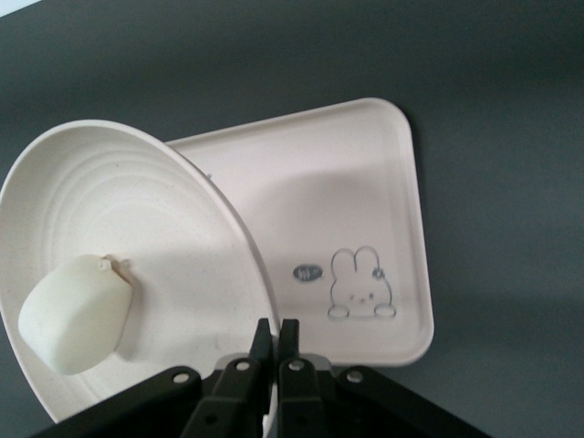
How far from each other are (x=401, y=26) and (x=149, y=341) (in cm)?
29.3

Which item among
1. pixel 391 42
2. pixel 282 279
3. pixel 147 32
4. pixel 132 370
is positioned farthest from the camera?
pixel 147 32

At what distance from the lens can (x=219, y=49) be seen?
33.4 cm

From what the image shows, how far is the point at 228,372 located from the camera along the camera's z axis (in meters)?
0.117

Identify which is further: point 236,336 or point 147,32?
point 147,32

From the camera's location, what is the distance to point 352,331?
0.313 m

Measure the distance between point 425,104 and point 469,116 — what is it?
0.113ft

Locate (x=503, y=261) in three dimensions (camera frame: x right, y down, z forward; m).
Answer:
(0.163, 0.032, 0.274)

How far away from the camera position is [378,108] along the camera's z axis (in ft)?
0.948

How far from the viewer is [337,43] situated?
30.0 cm

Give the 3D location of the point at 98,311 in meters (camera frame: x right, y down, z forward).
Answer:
(-0.101, 0.047, 0.181)

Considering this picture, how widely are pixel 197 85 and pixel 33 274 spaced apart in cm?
22.6

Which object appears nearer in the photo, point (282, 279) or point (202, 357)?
point (202, 357)

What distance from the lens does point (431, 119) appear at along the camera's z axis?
0.282 m

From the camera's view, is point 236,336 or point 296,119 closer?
point 236,336

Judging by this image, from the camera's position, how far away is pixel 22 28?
0.407 m

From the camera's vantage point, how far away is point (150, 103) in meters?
0.362

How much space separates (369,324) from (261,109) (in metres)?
0.217

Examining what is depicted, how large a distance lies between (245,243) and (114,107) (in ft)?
1.042

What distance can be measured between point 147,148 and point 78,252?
0.084 meters

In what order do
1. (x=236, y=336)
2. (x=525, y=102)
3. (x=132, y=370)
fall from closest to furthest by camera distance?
(x=236, y=336)
(x=132, y=370)
(x=525, y=102)

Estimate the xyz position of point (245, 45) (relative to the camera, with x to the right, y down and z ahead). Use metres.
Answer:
(-0.045, -0.162, 0.325)

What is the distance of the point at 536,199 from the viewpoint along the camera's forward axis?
26.3 cm
